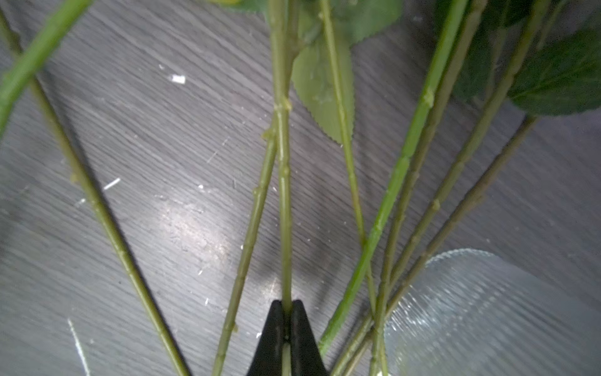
Point (321,158) from point (235,151), distance? Use cm.
4.3
How far would I have to move to get from point (413,210) to point (39,175) in a straight line? Use cm.
19.0
How far is point (519,140) from where the picture was taken? Use cm.
11.4
Point (346,210) — depth? Use cm.
11.3
Check: point (413,210) nearer than 7 centimeters to camera? Write 1 for yes and 0 for no.
0
distance from camera to point (39,175)? Use cm.
10.1
Camera-to-point (321,158) range? Use cm.
10.8
What's the distance from my viewpoint to point (516,201)? Use cm.
12.0
